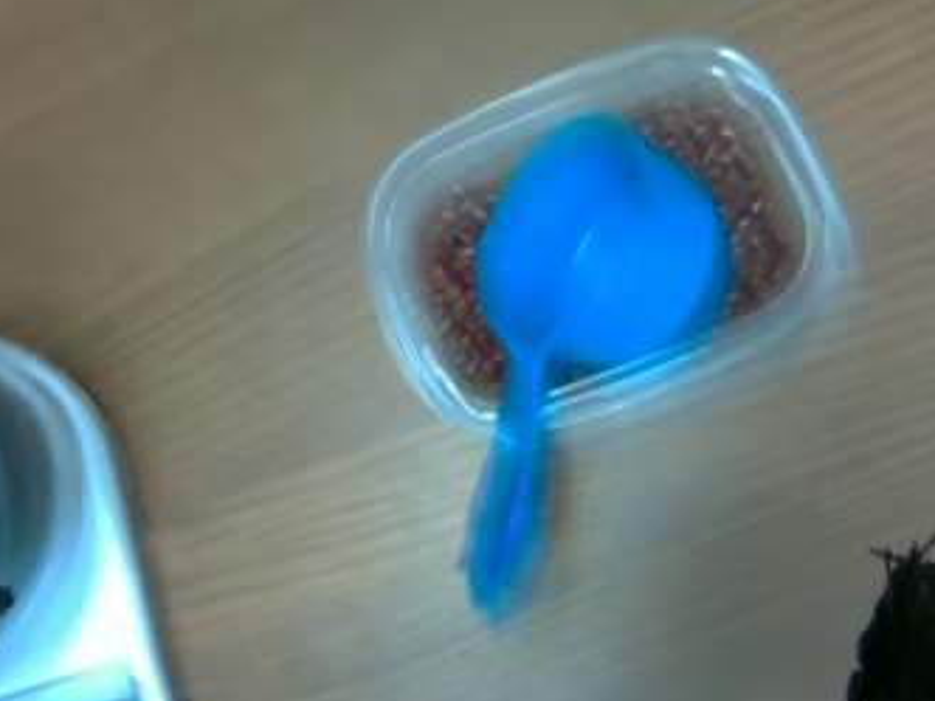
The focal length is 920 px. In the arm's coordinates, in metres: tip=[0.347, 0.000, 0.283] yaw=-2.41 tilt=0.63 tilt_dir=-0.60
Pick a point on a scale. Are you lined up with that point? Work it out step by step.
Scale: at (68, 699)
Going straight down, the gripper lands at: (555, 488)
Offset right in the image ≈ -0.201 m
Offset up in the image ≈ -0.089 m
Image right, in the arm's axes = (cos(yaw), sin(yaw)) = (cos(-2.41), sin(-2.41)) = (-0.744, -0.668)
Image up, in the arm's axes = (-sin(yaw), cos(yaw)) = (0.668, -0.744)
Move = offset right × image right + offset up × image up = -0.201 × (-0.744, -0.668) + (-0.089) × (0.668, -0.744) = (0.090, 0.200) m
Goal = tip + move = (0.347, 0.000) + (0.090, 0.200) = (0.437, 0.200) m
Length of the move = √(0.090² + 0.200²) = 0.219 m
Lined up (within 0.02 m)? 0.219 ≥ 0.02, so no
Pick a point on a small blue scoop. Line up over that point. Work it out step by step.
Small blue scoop: at (601, 243)
Going straight down, the gripper lands at: (555, 488)
Offset right in the image ≈ 0.020 m
Offset up in the image ≈ 0.082 m
Image right, in the arm's axes = (cos(yaw), sin(yaw)) = (cos(-2.41), sin(-2.41)) = (-0.744, -0.668)
Image up, in the arm's axes = (-sin(yaw), cos(yaw)) = (0.668, -0.744)
Move = offset right × image right + offset up × image up = 0.020 × (-0.744, -0.668) + 0.082 × (0.668, -0.744) = (0.040, -0.074) m
Goal = tip + move = (0.347, 0.000) + (0.040, -0.074) = (0.387, -0.074) m
Length of the move = √(0.040² + (-0.074)²) = 0.084 m
Lined up before the move (within 0.02 m)? 0.084 ≥ 0.02, so no
